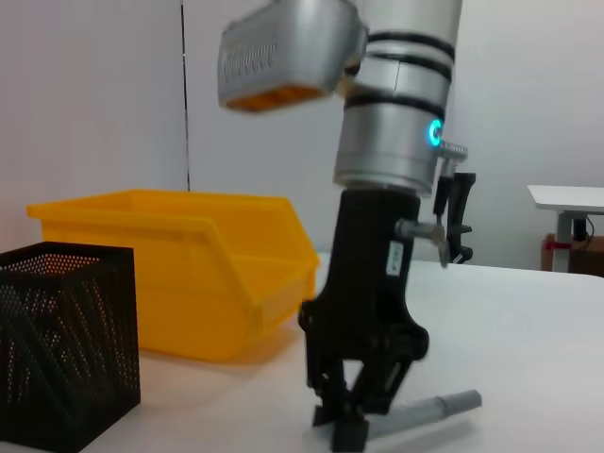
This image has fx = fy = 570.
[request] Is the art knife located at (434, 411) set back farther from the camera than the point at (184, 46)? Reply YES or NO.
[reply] NO.
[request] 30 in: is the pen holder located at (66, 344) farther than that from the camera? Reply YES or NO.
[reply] NO.
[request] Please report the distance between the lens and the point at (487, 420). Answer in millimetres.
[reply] Around 383 mm.
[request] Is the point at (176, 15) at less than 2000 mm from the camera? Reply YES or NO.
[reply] YES.
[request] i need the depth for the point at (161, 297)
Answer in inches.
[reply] Around 18.4 in.
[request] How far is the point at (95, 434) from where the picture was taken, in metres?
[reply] Around 0.361 m.
